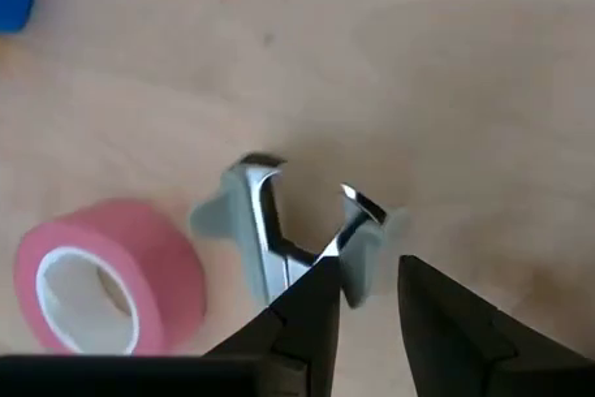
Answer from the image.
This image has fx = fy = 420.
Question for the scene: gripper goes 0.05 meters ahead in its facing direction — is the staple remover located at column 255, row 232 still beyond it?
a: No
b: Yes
a

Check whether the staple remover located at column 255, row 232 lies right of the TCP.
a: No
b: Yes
a

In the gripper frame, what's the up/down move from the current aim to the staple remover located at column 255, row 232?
up: 0.001 meters

